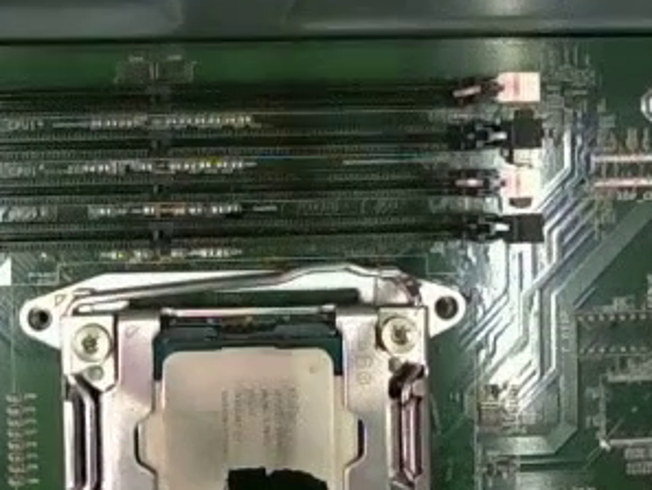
the cpu seen at (244, 411) camera depth ... 197 mm
spatial distance the surface at (578, 387) to the cpu seen at (244, 411) ... 80 mm
range to the surface at (253, 335) ... 199 mm
the surface at (279, 40) observed depth ... 200 mm
sensor-to-surface at (571, 324) distance ... 217 mm
